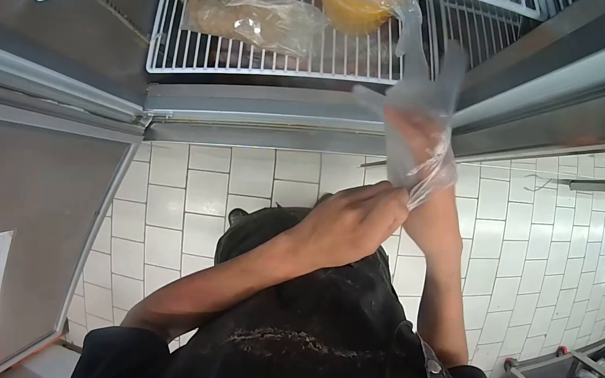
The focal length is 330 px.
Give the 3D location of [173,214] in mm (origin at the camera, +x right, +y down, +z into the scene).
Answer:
(-578, 119, 1374)

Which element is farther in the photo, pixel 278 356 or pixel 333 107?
pixel 333 107

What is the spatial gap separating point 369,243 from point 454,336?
0.215 meters

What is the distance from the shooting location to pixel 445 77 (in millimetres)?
289

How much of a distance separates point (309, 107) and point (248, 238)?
26.3 cm

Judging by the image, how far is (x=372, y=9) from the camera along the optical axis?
369 mm

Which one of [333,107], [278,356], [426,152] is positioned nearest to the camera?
[278,356]

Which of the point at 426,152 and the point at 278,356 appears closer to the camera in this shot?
the point at 278,356

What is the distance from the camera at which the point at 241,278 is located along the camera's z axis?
1.155 ft

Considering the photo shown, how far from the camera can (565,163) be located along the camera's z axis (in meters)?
1.317

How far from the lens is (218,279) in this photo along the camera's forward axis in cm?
35.8

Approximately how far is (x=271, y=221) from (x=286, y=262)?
187 mm

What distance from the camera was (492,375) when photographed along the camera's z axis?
1389mm

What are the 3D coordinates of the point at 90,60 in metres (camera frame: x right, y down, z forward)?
(-0.297, -0.181, 0.360)

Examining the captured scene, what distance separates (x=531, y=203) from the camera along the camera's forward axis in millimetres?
1363

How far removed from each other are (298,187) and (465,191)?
78.1 centimetres

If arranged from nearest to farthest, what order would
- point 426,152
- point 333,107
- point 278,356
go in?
point 278,356 < point 426,152 < point 333,107

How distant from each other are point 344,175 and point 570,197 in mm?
1338

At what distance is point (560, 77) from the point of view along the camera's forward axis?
208 mm

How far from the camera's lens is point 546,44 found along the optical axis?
0.672 ft

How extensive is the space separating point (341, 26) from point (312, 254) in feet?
1.224

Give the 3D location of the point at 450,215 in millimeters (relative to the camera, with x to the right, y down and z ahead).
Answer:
(155, 29, 313)

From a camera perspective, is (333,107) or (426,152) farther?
(333,107)
